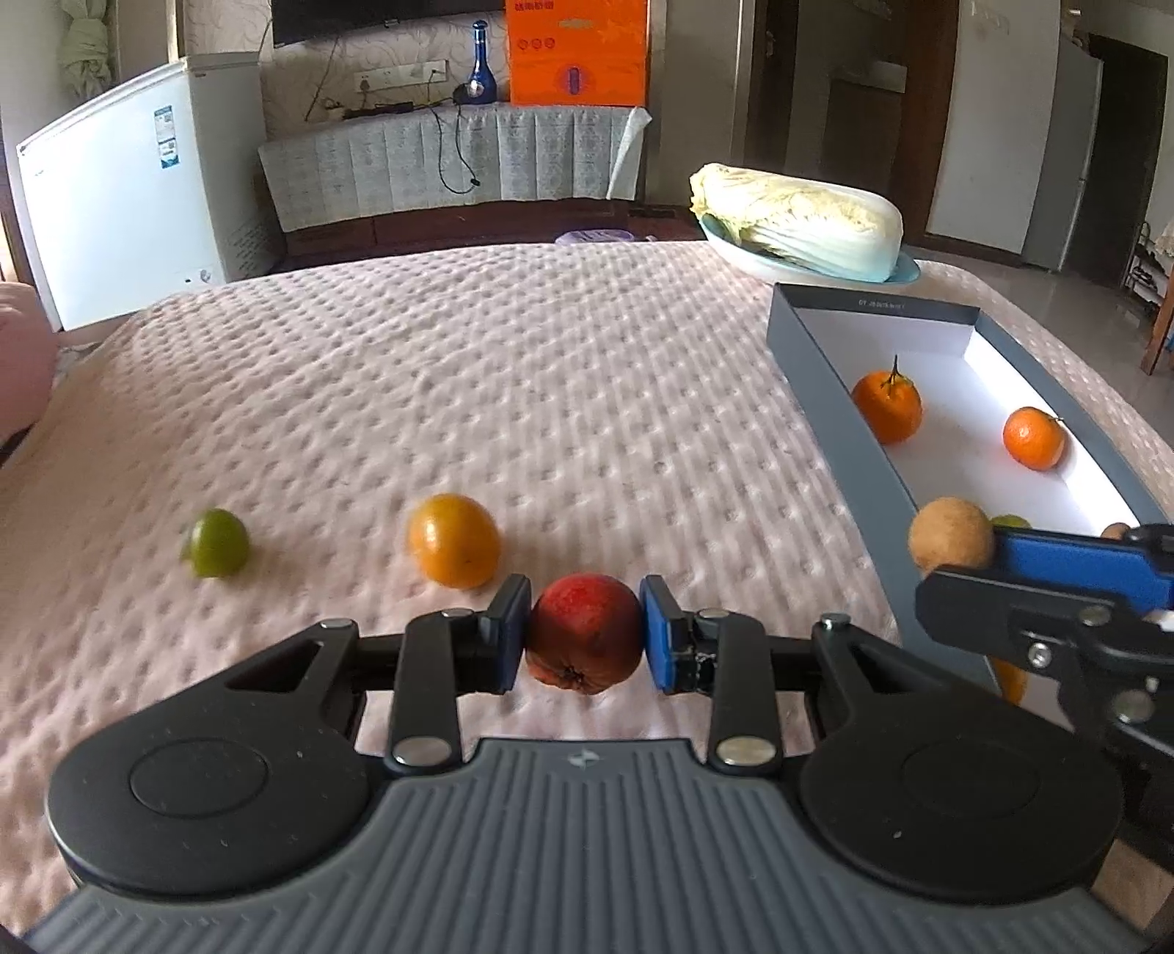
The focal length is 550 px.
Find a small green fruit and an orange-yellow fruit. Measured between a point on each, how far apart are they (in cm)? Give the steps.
Small green fruit: pixel (215, 543), depth ≈ 18.4 cm
Orange-yellow fruit: pixel (453, 541), depth ≈ 18.5 cm
Difference across the image ≈ 10.5 cm
Depth difference = 18.5 - 18.4 = 0.1 cm
Total distance = √(difference across the image² + depth difference²) = √(10.5² + 0.1²) = 10.5 cm
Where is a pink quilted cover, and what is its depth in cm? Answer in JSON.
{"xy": [513, 382], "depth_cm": 30.3}
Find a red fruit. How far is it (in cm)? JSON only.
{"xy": [585, 630], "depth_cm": 13.1}
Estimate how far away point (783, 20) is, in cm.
233.8
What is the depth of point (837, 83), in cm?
255.9
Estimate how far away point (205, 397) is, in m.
0.29
